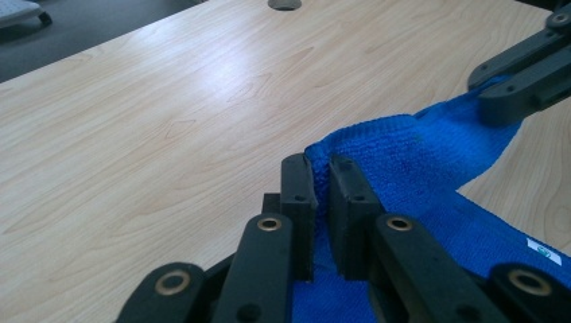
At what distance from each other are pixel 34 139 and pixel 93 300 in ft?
0.546

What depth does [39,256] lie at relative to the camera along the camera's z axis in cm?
19.2

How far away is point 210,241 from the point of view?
0.657ft

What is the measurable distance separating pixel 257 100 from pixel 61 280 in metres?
0.207

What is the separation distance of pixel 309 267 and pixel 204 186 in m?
0.164

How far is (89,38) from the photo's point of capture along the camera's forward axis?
1398 mm

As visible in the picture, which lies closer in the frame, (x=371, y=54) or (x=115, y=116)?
(x=115, y=116)

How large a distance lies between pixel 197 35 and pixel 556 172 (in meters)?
0.393

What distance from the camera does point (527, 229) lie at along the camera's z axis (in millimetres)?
211

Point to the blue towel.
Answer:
(410, 152)

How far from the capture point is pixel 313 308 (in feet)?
0.544

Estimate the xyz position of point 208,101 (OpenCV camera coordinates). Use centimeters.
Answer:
(-7.6, -5.9, 28.7)

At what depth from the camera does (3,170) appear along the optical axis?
0.764ft

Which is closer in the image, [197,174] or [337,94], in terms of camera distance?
[197,174]

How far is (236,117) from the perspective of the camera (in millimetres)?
274

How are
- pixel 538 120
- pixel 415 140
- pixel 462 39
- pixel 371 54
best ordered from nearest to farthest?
pixel 415 140 < pixel 538 120 < pixel 371 54 < pixel 462 39

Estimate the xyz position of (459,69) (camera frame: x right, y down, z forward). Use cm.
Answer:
(19.7, -10.5, 32.8)

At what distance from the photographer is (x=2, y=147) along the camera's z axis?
0.812ft
